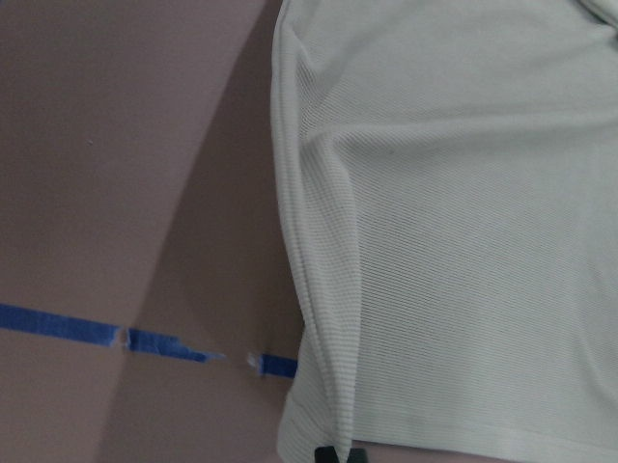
<question>How far into the scene is the spot at x=284, y=23, counting from the camera? (in m)</question>
<answer>About 0.245 m.</answer>
<question>The spot at x=201, y=434 — depth? (in m)</question>
<answer>About 0.224 m.</answer>
<question>What's the range from the camera to the spot at x=135, y=146? (in m)</question>
<answer>About 0.214 m.</answer>
<question>Can you estimate how far the spot at x=201, y=434 is from the spot at x=284, y=23? (in m)</question>
<answer>About 0.220 m.</answer>
<question>camera to the spot at x=403, y=97 distance pls
(in m)</question>
<answer>About 0.284 m.</answer>
<question>Let me know the depth of the spot at x=126, y=412. (in m)</question>
<answer>About 0.209 m.</answer>
<question>Tell me the distance between the camera and the spot at x=70, y=232. (in m)</question>
<answer>About 0.201 m.</answer>
<question>If I'm looking through this camera, how far away is the spot at x=305, y=149? (in m)</question>
<answer>About 0.231 m.</answer>
